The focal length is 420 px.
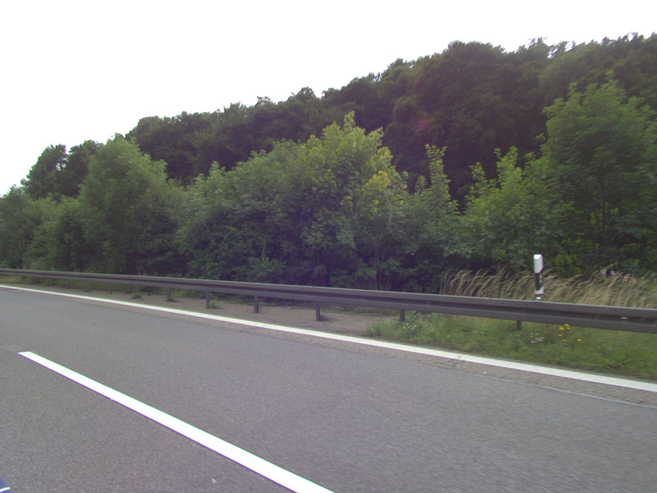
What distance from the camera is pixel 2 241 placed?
2919 cm

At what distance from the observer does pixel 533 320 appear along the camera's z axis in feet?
20.6

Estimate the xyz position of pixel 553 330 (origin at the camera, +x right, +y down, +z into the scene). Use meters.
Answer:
(3.29, 1.19, 6.39)

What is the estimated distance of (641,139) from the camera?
38.9 ft

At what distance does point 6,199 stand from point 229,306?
1141 inches

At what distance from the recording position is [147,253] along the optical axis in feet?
54.2

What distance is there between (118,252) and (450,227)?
13942 mm

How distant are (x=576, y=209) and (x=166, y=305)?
13161mm

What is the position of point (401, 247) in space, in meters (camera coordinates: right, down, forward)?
(2.40, 0.04, 14.05)

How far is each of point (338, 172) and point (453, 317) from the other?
840 cm

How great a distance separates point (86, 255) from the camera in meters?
20.8

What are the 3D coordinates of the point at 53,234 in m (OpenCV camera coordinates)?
(-16.26, -0.71, 23.76)

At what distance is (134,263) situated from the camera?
17267mm

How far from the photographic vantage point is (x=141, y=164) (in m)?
18.4

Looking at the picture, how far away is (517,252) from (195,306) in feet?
30.1

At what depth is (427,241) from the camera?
1292 centimetres

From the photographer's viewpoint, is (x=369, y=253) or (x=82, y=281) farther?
(x=82, y=281)

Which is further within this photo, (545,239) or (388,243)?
(388,243)

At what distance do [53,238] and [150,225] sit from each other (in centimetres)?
730

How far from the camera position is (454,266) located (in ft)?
44.7

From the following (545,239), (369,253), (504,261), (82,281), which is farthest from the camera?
(82,281)

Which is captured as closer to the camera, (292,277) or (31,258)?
(292,277)

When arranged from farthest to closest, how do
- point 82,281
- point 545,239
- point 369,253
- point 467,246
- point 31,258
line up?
point 31,258 → point 82,281 → point 369,253 → point 467,246 → point 545,239
